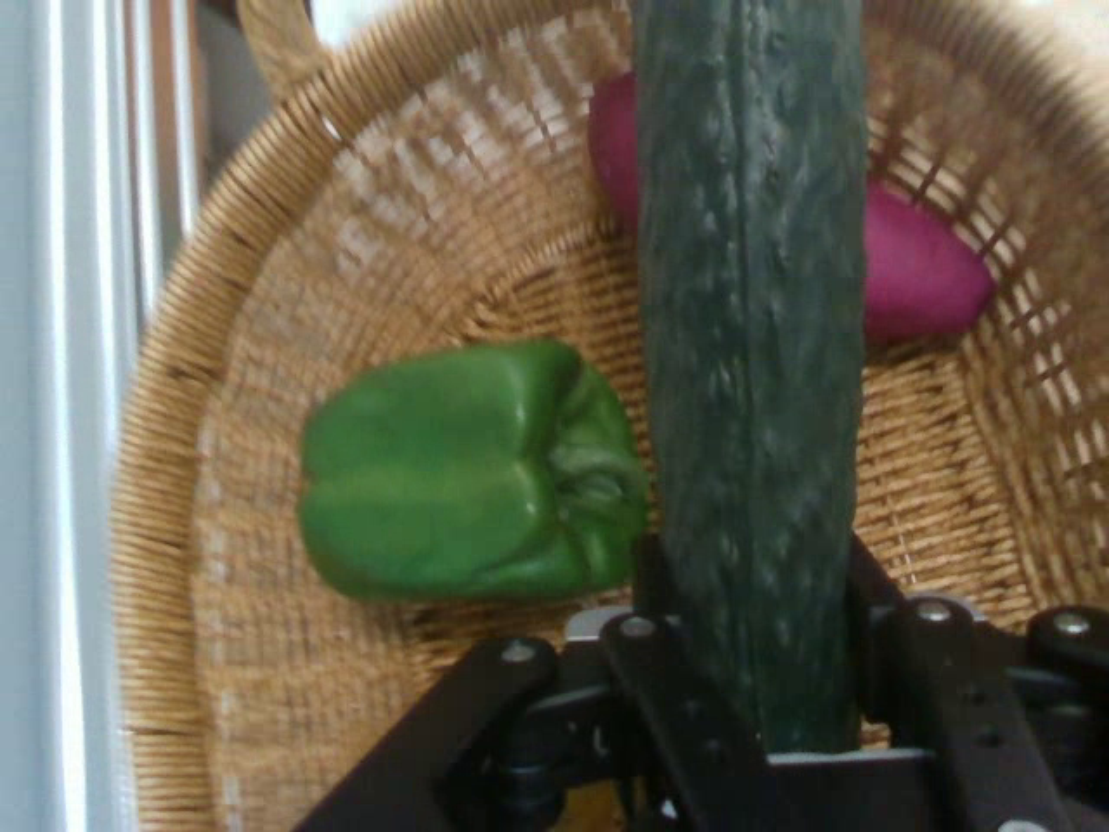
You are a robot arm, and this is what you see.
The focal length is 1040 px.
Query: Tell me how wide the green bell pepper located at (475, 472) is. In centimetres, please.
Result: To fit around the green bell pepper located at (475, 472), the fingers should spread 5.9 centimetres.
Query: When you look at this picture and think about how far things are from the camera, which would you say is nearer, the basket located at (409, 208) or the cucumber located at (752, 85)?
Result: When the basket located at (409, 208) and the cucumber located at (752, 85) are compared by distance to the camera, the closer is the cucumber.
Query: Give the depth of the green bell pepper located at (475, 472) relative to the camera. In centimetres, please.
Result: Measured from the camera, the green bell pepper located at (475, 472) is 24.2 centimetres away.
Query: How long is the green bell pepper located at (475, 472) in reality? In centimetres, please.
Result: Physically, the green bell pepper located at (475, 472) is about 8.6 centimetres in length.
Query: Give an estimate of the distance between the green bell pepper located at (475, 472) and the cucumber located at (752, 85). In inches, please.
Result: The green bell pepper located at (475, 472) and the cucumber located at (752, 85) sit about 5.1 inches from each other.
